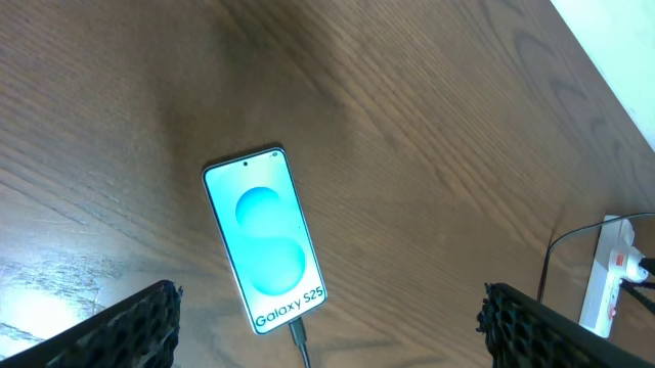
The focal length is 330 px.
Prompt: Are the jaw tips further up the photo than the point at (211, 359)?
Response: yes

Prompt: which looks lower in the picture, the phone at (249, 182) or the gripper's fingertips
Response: the gripper's fingertips

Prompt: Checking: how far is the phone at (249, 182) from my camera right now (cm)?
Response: 26.8cm

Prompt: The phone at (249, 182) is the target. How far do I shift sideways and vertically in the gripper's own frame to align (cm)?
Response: left: 6.5cm, down: 4.4cm

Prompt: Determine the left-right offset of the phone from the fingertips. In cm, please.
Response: left: 6.5cm

